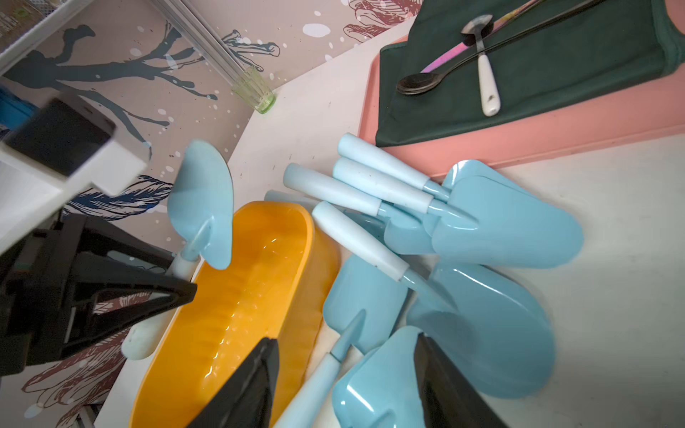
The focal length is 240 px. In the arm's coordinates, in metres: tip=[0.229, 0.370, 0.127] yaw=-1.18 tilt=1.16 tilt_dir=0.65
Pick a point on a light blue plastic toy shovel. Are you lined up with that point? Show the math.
Light blue plastic toy shovel: at (201, 198)
Going straight down, the gripper lands at: (427, 372)
Offset right in the picture ≈ -0.120 m
Offset up in the picture ≈ 0.103 m
Picture right, in the arm's axes = (cos(yaw), sin(yaw)) = (cos(-1.18), sin(-1.18)) = (0.381, -0.925)
Picture up, in the arm's axes = (-sin(yaw), cos(yaw)) = (0.925, 0.381)
Move = offset right × picture right + offset up × picture up = -0.120 × (0.381, -0.925) + 0.103 × (0.925, 0.381) = (0.050, 0.150) m
New position = tip + move = (0.229, 0.370) + (0.050, 0.150) = (0.279, 0.520) m
Distance to move = √(0.050² + 0.150²) = 0.158 m
Lined up (within 0.02 m)? 0.158 ≥ 0.02, so no
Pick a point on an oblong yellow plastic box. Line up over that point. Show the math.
Oblong yellow plastic box: at (260, 299)
Going straight down, the gripper lands at: (427, 372)
Offset right in the picture ≈ -0.193 m
Offset up in the picture ≈ 0.077 m
Picture right, in the arm's axes = (cos(yaw), sin(yaw)) = (cos(-1.18), sin(-1.18)) = (0.381, -0.925)
Picture up, in the arm's axes = (-sin(yaw), cos(yaw)) = (0.925, 0.381)
Move = offset right × picture right + offset up × picture up = -0.193 × (0.381, -0.925) + 0.077 × (0.925, 0.381) = (-0.002, 0.208) m
New position = tip + move = (0.229, 0.370) + (-0.002, 0.208) = (0.227, 0.578) m
Distance to move = √((-0.002)² + 0.208²) = 0.208 m
Lined up already (within 0.02 m)? 0.208 ≥ 0.02, so no
